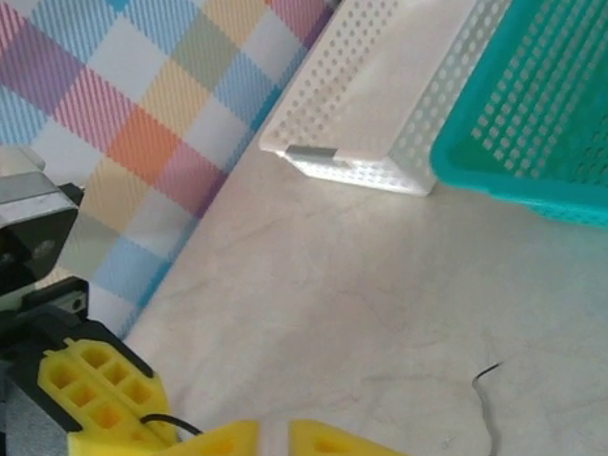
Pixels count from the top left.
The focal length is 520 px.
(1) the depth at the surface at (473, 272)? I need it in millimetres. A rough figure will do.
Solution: around 432 mm
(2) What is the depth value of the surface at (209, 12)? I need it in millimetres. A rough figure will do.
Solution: around 787 mm
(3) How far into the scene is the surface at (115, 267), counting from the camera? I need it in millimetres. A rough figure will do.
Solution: around 774 mm
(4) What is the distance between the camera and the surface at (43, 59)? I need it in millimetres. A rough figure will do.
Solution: around 661 mm
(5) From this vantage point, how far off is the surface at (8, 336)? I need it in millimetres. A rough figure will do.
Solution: around 202 mm
